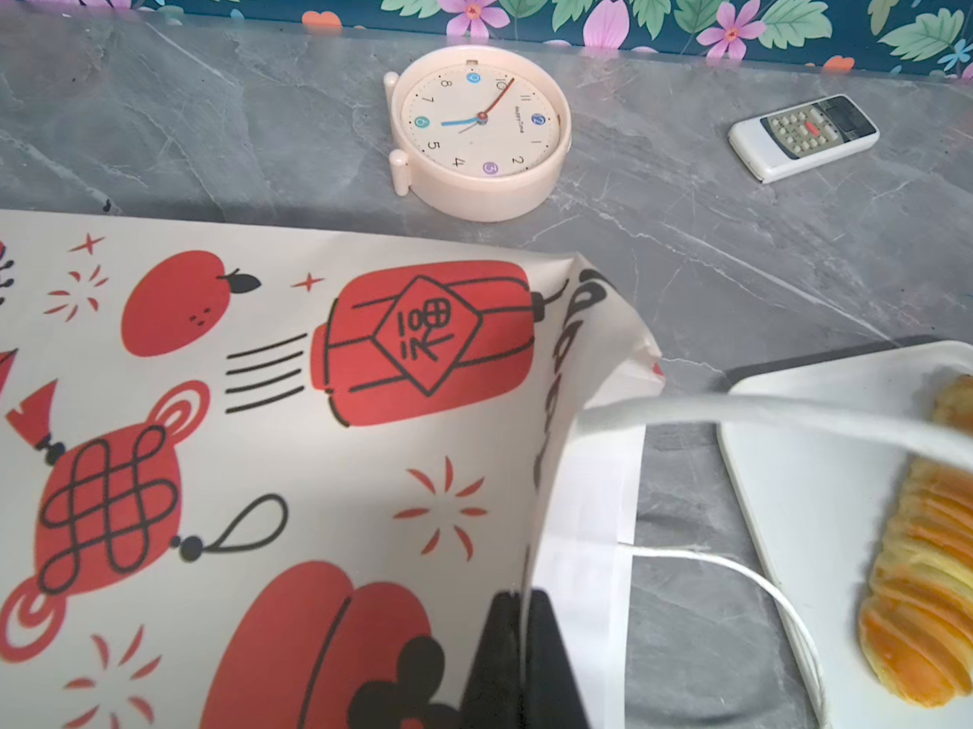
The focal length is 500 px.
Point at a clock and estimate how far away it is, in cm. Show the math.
Location: (481, 128)
Endpoints: (394, 139), (571, 126)
Size in pixels = √((571 − 394)² + (139 − 126)²) = 177 px
Physical size ≈ 12.0 cm
Depth = focal length × physical size ÷ size in pixels = 500 × 12.0 ÷ 177 = 33.9 cm
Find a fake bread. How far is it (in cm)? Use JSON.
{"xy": [947, 546], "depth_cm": 24.9}
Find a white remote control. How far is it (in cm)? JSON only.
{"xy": [788, 140], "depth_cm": 40.1}
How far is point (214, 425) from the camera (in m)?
0.188
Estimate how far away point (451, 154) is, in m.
0.328
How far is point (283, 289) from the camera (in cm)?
21.5
